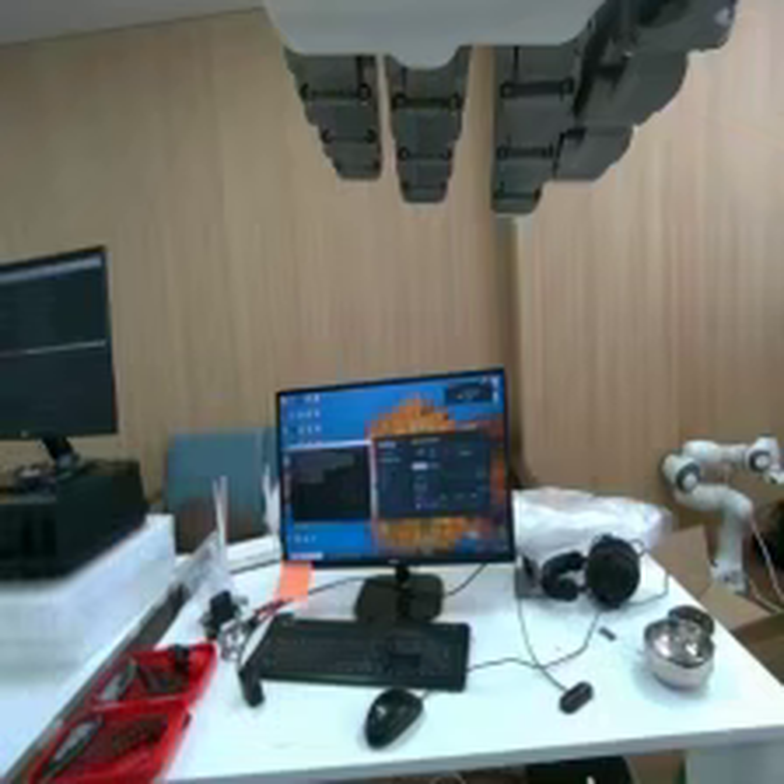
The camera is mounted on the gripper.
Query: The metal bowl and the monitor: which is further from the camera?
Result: the monitor
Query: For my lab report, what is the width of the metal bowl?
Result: 94 millimetres
